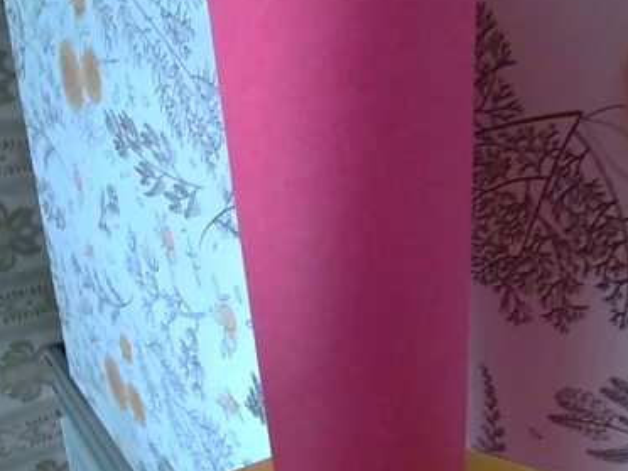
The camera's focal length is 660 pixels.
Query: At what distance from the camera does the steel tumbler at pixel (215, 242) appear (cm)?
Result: This image doesn't seem to have a steel tumbler in it.
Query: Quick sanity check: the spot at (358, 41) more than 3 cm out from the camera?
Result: yep
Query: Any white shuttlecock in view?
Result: nope
